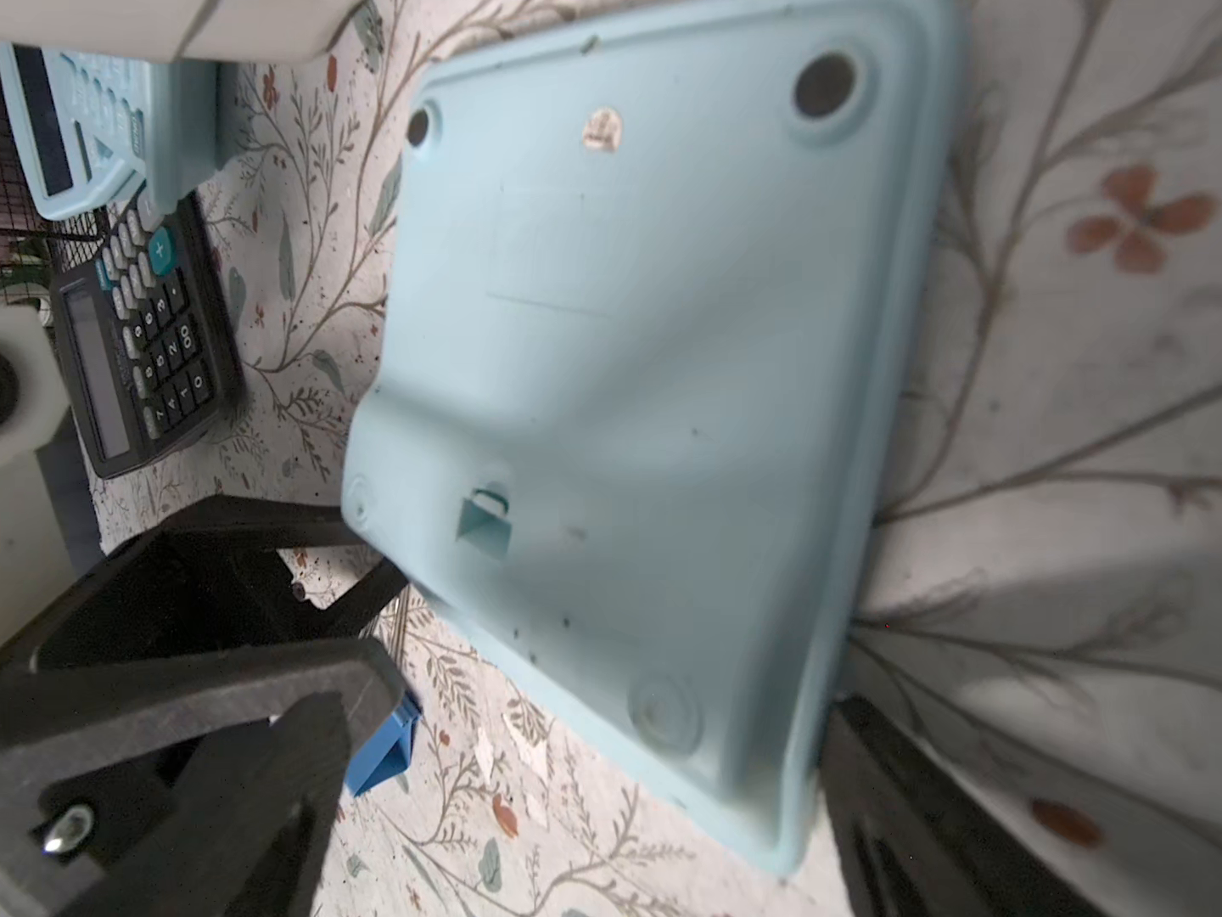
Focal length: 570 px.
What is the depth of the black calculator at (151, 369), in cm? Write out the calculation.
Physical span ≈ 12.4 cm
Edge pixels: (113, 222), (172, 450)
Span in the image = √((172 − 113)² + (450 − 222)²) = 236 px
Distance = focal length × physical span ÷ span in the image = 570 × 12.4 ÷ 236 = 29.9 cm
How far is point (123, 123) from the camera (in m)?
0.245
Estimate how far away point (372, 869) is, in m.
0.269
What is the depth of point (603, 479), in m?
0.099
